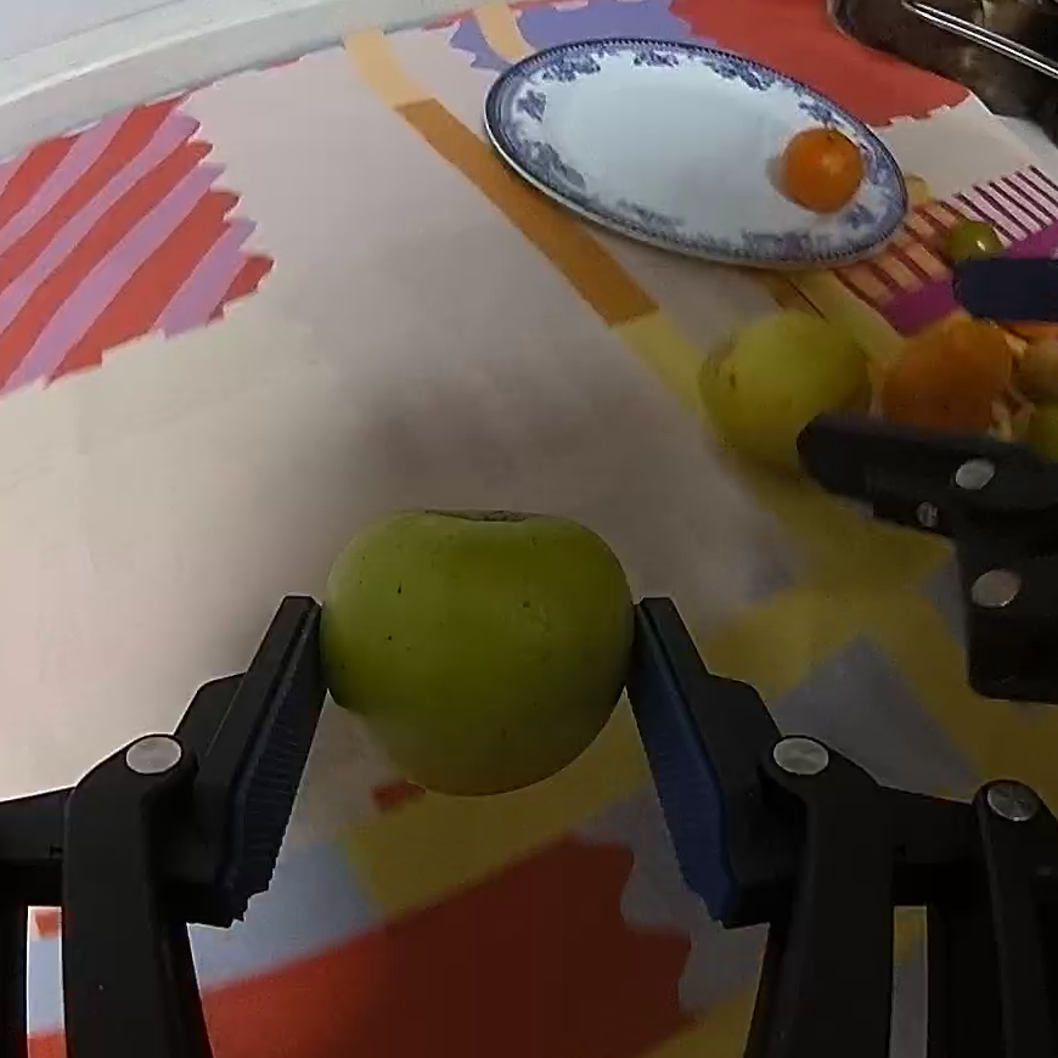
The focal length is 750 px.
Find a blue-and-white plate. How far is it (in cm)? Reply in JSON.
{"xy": [656, 139], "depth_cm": 35.5}
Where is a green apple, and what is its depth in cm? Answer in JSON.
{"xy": [473, 632], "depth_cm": 9.1}
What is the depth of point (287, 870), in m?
0.155
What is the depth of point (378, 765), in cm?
17.3
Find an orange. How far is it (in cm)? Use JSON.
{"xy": [819, 161], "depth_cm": 30.4}
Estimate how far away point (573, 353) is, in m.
0.262
